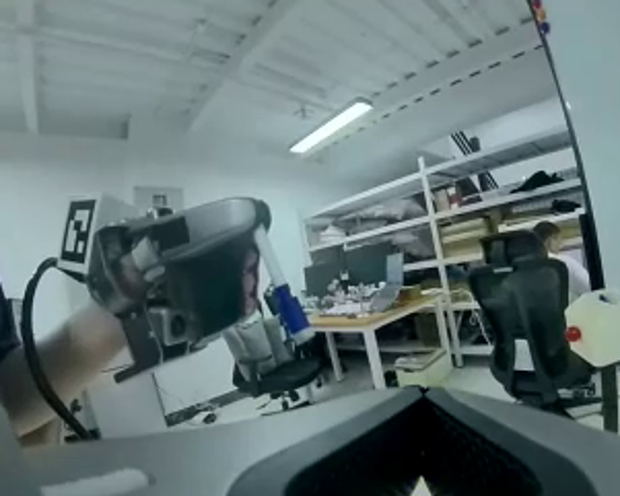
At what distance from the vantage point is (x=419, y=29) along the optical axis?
2.01 metres

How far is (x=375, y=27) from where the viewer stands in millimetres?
2018

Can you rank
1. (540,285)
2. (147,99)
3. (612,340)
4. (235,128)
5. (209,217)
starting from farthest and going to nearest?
1. (235,128)
2. (147,99)
3. (540,285)
4. (612,340)
5. (209,217)

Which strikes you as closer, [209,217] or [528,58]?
[209,217]

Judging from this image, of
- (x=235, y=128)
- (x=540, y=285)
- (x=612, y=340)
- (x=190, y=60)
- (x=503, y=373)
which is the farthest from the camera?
(x=235, y=128)

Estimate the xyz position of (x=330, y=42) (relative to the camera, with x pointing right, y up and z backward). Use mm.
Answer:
(65, 1581, -2196)

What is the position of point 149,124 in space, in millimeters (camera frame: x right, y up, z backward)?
(-1616, 1152, -3012)

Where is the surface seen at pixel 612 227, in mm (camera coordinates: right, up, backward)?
(530, 36, -381)

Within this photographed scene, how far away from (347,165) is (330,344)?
2.28m

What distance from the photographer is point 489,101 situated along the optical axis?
8.220ft

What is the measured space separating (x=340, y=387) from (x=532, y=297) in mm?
2121

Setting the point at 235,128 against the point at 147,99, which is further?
the point at 235,128

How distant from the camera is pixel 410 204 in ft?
14.41

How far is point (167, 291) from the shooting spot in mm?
245

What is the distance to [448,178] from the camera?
8.749 ft

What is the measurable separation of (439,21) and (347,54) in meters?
0.80

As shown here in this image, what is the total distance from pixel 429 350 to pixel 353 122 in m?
2.58

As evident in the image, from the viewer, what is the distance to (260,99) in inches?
117.05

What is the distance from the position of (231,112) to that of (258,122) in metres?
0.38

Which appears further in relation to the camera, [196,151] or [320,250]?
[320,250]

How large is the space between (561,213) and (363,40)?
201.4 centimetres

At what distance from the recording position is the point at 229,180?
3408 mm

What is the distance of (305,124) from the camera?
360.0 cm
